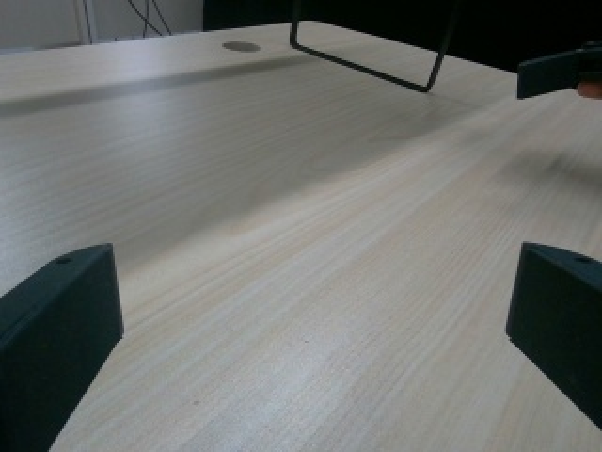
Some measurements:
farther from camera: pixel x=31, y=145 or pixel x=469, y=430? pixel x=31, y=145
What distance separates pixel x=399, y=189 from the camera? 313 mm
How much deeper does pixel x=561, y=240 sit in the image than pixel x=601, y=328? 215 mm
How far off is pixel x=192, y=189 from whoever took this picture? 275 mm
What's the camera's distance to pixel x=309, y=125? 391 mm
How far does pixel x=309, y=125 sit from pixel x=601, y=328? 341 mm
